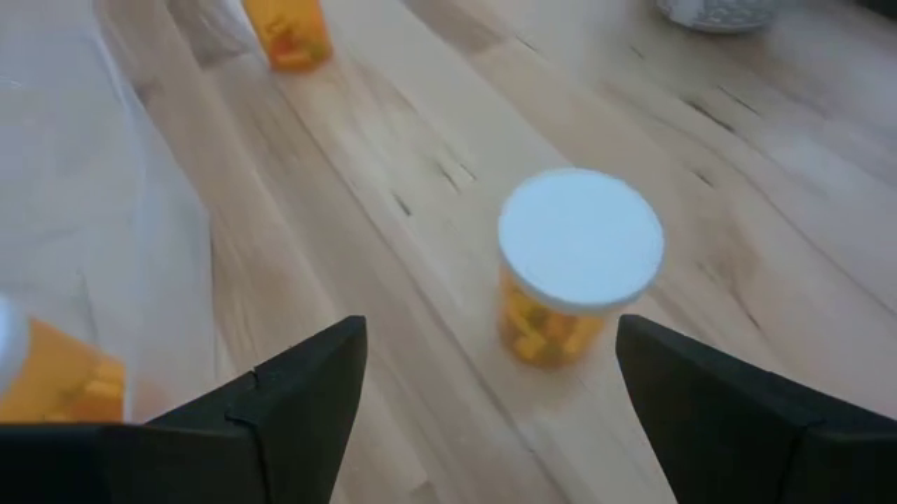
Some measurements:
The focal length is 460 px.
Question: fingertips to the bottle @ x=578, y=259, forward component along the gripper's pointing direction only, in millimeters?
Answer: 20 mm

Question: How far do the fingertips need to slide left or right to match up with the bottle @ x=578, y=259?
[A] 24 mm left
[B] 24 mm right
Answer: B

